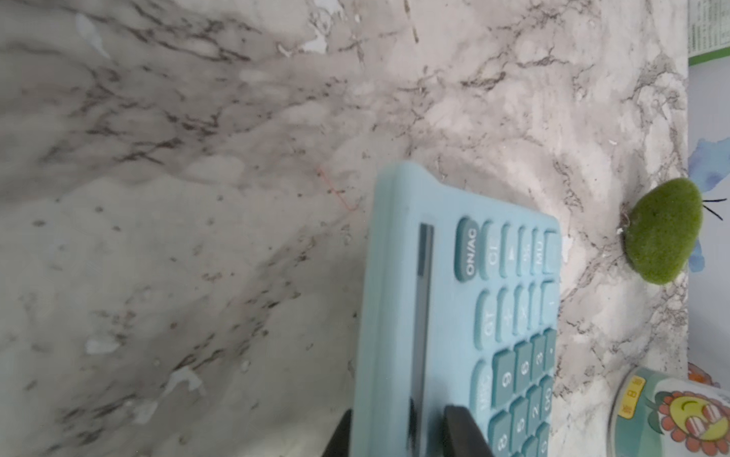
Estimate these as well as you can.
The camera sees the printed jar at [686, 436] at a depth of 19 centimetres.
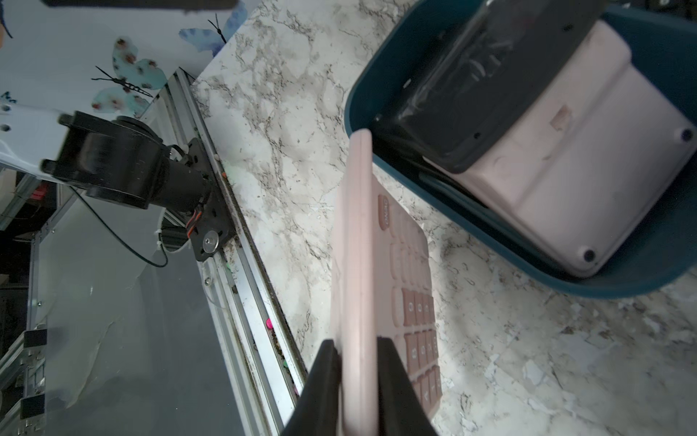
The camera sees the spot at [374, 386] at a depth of 7 centimetres.
